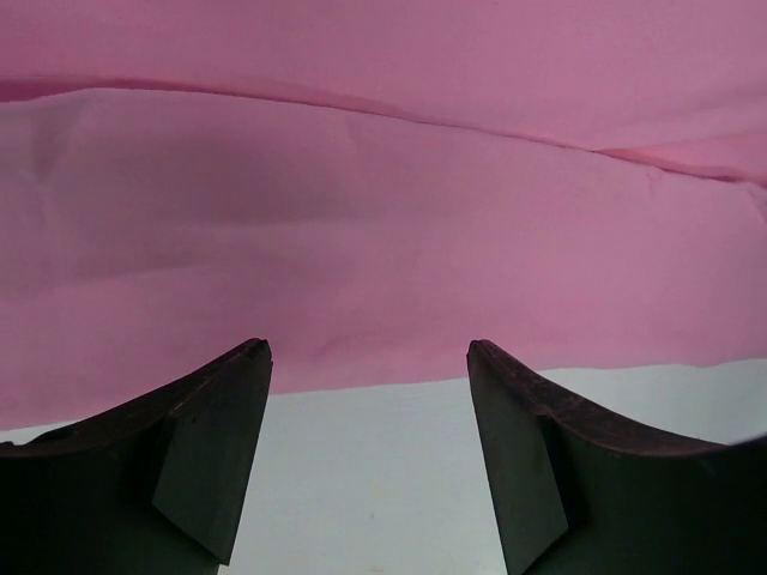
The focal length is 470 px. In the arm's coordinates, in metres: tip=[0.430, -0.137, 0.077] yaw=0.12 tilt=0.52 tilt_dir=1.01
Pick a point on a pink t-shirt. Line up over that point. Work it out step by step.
Pink t-shirt: at (384, 229)
Where the gripper would land: (323, 266)
Gap right in the picture ≈ 0.027 m
Gap up in the picture ≈ 0.014 m
Picture right, in the arm's axes = (cos(yaw), sin(yaw)) = (cos(0.12), sin(0.12)) = (0.993, 0.120)
Picture up, in the arm's axes = (-sin(yaw), cos(yaw)) = (-0.120, 0.993)
Move = gap right * picture right + gap up * picture up = 0.027 * (0.993, 0.120) + 0.014 * (-0.120, 0.993) = (0.025, 0.017) m
Target = tip + move = (0.430, -0.137) + (0.025, 0.017) = (0.455, -0.120) m
Distance to move = sqrt(0.025^2 + 0.017^2) = 0.030 m
Lined up to begin with (within 0.02 m)? 0.030 >= 0.02, so no
